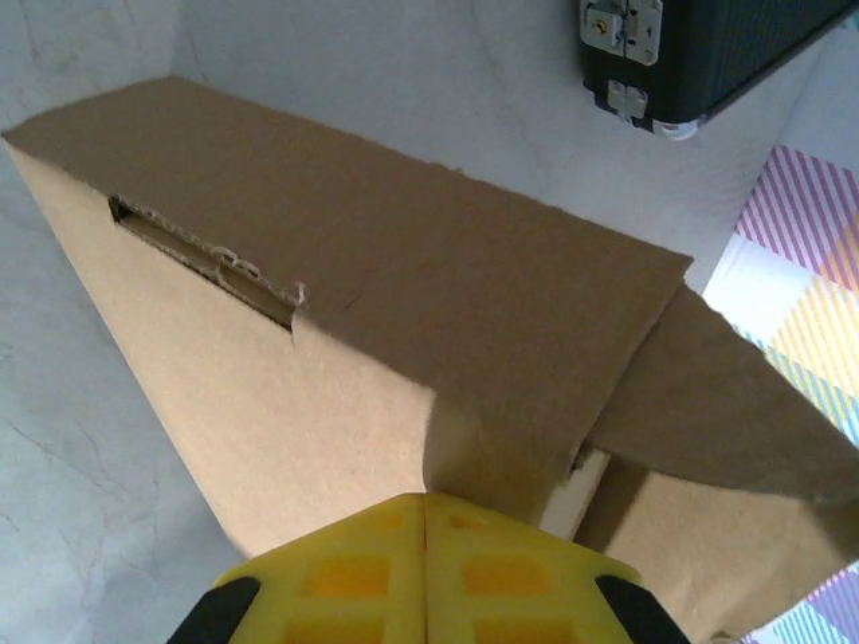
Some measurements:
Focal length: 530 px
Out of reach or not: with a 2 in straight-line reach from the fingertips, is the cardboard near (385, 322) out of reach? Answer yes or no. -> no
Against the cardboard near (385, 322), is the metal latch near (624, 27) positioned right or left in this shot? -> right
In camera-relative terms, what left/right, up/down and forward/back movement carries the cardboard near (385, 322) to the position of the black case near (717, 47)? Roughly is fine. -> 5 in to the right / 4 in up / 4 in forward
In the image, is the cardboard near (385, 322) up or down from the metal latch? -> down
